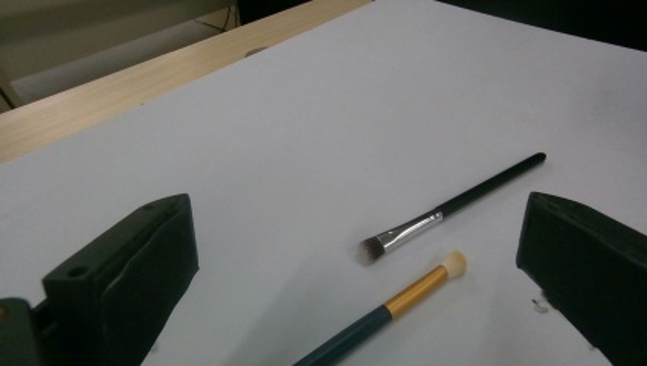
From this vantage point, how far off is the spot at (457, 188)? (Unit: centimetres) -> Approx. 20.4 cm.
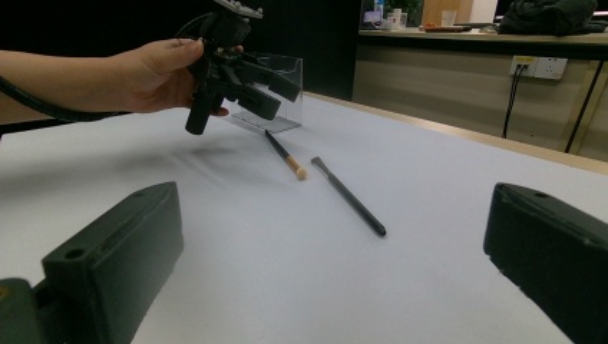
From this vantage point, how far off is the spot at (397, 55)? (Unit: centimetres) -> Approx. 155.8 cm.
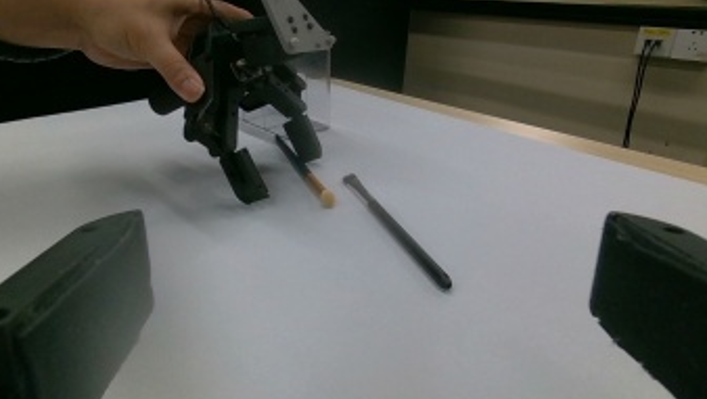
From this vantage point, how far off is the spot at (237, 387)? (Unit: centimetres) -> Approx. 19.2 cm.
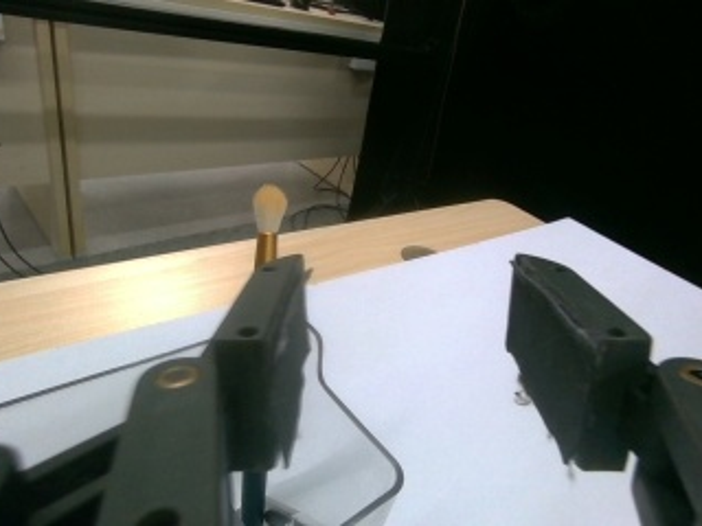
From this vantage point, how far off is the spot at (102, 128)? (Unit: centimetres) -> Approx. 126.3 cm.
